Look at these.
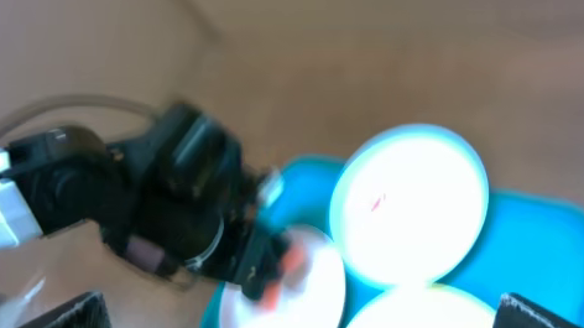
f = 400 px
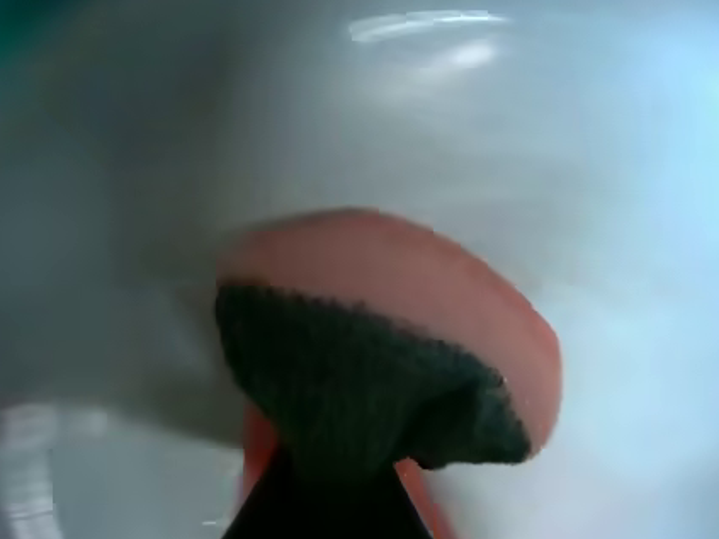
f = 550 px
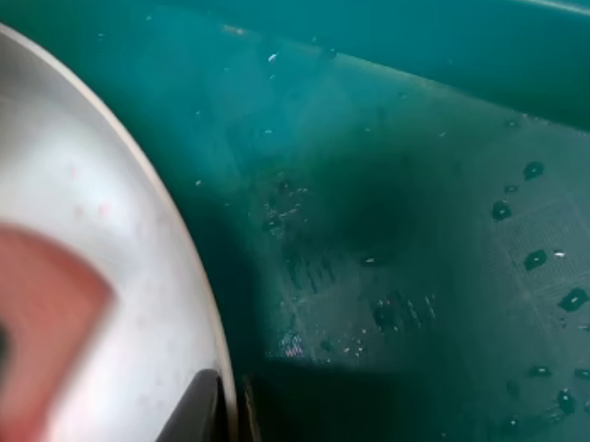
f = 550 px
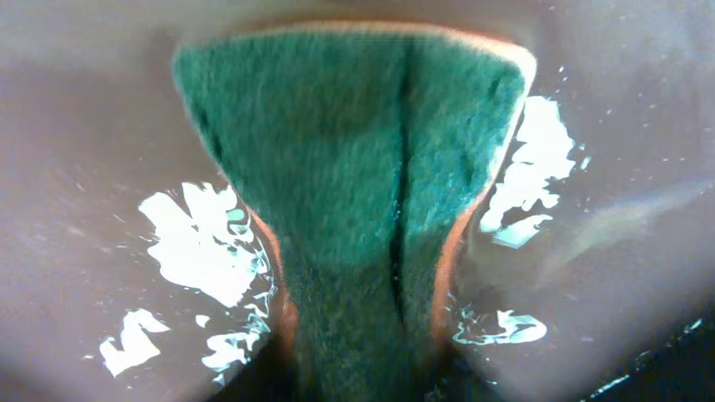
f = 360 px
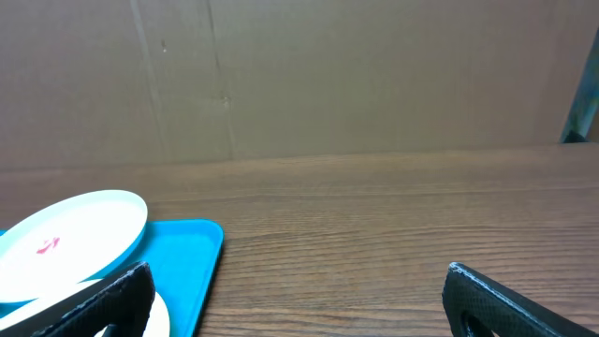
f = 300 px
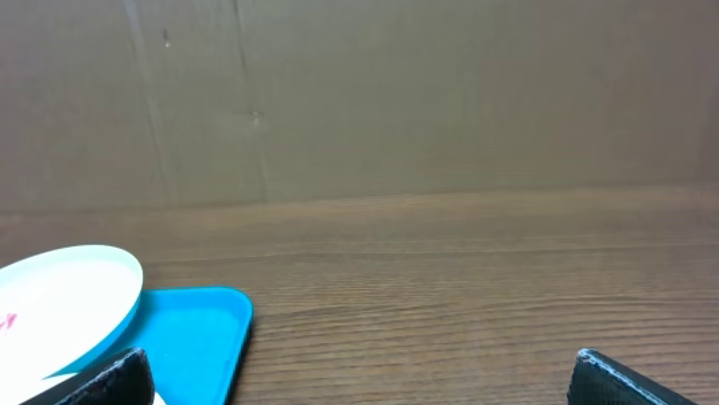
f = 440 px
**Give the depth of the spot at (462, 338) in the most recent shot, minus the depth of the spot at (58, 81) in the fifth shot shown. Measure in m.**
-0.241

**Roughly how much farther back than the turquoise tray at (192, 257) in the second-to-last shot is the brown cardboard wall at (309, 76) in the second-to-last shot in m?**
0.194

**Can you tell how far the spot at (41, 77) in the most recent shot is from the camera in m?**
0.591

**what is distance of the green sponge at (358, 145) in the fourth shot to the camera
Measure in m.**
0.063

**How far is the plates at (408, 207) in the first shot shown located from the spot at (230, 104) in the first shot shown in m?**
0.478

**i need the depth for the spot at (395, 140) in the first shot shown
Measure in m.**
0.503

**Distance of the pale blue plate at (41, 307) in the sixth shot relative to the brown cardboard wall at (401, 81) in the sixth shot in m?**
0.470

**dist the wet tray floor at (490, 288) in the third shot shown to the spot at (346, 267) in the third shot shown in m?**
0.024

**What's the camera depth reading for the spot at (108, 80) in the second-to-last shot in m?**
0.591

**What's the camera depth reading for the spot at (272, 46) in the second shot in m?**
0.076

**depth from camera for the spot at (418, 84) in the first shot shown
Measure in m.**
0.566

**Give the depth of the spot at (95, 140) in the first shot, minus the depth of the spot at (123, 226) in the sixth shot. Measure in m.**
-0.289

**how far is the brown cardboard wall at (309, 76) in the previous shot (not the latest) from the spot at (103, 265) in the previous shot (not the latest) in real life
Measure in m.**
0.434

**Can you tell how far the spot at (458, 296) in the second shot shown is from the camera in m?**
0.093

